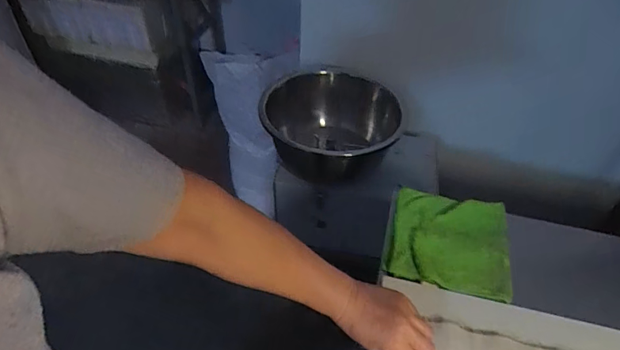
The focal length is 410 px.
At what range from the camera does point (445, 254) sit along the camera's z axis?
0.663 metres

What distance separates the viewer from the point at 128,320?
1039mm

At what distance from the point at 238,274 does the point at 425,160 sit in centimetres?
95.8

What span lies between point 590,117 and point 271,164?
1.080 m

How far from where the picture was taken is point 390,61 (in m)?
1.286

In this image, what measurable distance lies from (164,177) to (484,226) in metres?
0.580

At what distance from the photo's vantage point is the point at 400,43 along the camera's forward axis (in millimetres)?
1145

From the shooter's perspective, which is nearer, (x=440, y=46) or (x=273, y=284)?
(x=273, y=284)

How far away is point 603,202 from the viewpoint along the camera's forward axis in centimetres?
143.5

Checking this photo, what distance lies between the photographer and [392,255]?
0.676m

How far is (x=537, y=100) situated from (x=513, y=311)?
967 millimetres

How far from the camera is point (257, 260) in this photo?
42.0 centimetres

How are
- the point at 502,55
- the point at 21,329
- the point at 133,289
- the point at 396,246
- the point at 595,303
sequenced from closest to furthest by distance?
1. the point at 21,329
2. the point at 396,246
3. the point at 595,303
4. the point at 133,289
5. the point at 502,55

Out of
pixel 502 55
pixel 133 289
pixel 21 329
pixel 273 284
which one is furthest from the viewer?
pixel 502 55

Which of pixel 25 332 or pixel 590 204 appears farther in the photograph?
pixel 590 204

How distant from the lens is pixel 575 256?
2.892 feet

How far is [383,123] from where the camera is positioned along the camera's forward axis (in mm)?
1350

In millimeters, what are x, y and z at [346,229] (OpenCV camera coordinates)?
(109, 165, 1235)

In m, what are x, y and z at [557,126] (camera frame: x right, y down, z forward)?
(0.830, -0.162, 1.360)

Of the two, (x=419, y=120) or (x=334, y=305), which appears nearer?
(x=334, y=305)

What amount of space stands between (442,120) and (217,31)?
1427 millimetres

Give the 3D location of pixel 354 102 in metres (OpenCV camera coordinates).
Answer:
(0.147, -0.239, 1.360)

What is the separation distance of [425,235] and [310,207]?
56.2 cm
